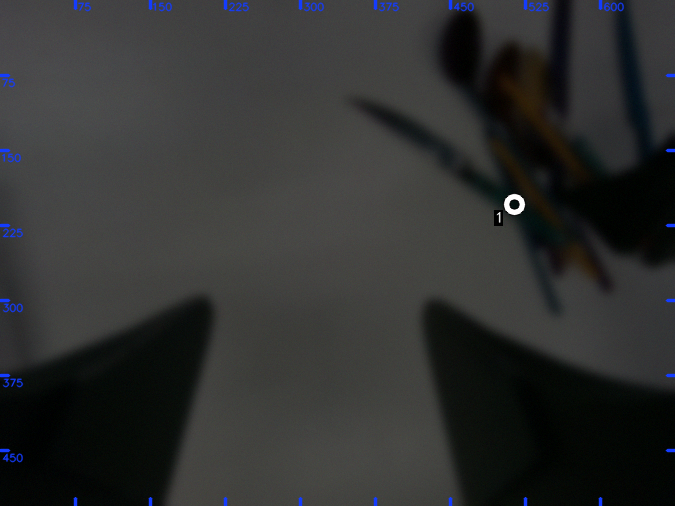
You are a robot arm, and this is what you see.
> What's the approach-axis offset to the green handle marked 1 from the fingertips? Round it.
16cm
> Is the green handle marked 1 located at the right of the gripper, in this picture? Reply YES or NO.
YES
